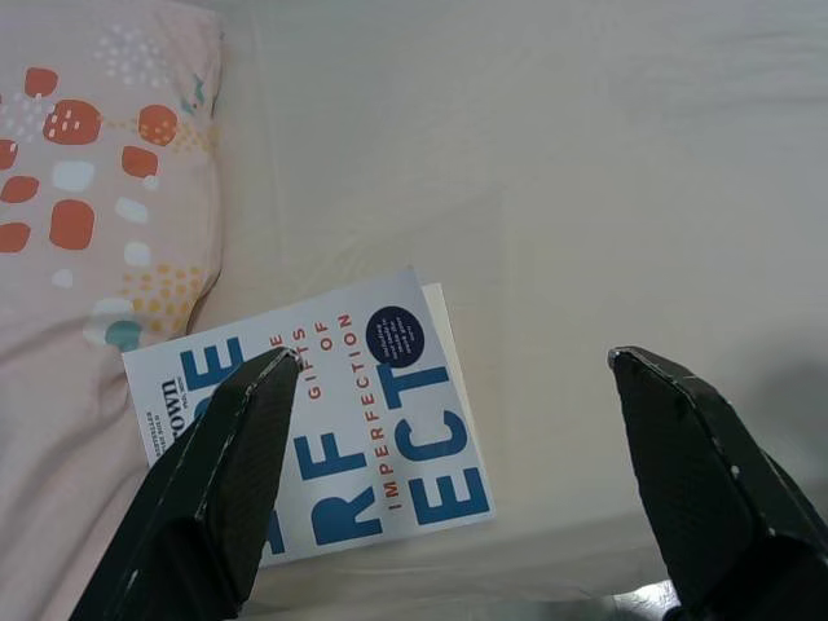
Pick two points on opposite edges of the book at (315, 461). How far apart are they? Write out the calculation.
Actual size ≈ 14.4 cm
Endpoints: (278, 309), (337, 550)
Size in the image = √((337 - 278)² + (550 - 309)²) = 248 px
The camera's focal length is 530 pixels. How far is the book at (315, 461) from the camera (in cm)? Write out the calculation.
Depth = focal length × actual size / size in the image = 530 × 14.4 / 248 = 30.8 cm
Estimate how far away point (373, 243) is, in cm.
38.1
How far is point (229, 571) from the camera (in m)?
0.072
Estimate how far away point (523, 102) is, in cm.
40.3
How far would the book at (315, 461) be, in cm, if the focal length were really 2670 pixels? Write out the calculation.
Depth = focal length × actual size / size in the image = 2670 × 14.4 / 248 = 155.0 cm
